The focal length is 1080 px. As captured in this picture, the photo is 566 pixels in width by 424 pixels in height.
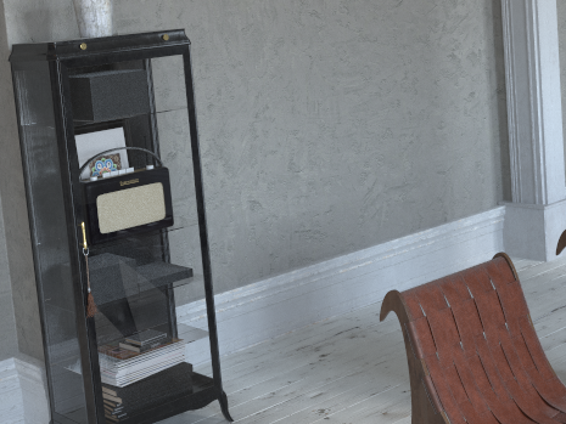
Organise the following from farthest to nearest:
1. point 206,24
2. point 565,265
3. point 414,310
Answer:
point 565,265
point 206,24
point 414,310

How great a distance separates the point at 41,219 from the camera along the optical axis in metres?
3.67

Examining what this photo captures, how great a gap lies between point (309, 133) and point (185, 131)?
134 centimetres

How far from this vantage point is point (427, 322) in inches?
119

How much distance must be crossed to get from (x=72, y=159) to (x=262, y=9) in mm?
1600

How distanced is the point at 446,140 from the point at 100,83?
8.61 feet

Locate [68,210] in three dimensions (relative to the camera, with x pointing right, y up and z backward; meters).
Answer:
(-0.70, 0.00, -3.52)

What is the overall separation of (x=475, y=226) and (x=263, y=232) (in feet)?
4.92

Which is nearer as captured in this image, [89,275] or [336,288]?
[89,275]

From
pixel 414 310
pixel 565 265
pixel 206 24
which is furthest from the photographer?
pixel 565 265

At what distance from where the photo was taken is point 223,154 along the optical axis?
15.5 feet

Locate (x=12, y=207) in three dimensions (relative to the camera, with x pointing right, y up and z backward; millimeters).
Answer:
(-998, 18, -3958)

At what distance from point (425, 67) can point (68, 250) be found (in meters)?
2.61

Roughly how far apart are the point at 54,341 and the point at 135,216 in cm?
53

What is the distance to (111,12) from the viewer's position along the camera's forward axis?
3652 millimetres

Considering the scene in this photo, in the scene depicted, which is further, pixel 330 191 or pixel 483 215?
pixel 483 215

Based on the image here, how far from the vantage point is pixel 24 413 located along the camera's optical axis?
4159mm

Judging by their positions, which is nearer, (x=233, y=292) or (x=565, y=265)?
(x=233, y=292)

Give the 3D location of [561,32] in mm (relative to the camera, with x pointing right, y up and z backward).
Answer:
(1635, 1059, -6328)

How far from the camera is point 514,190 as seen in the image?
599 cm

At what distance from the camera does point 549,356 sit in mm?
4479

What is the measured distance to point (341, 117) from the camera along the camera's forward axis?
5.18m

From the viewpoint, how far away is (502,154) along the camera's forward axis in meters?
6.04
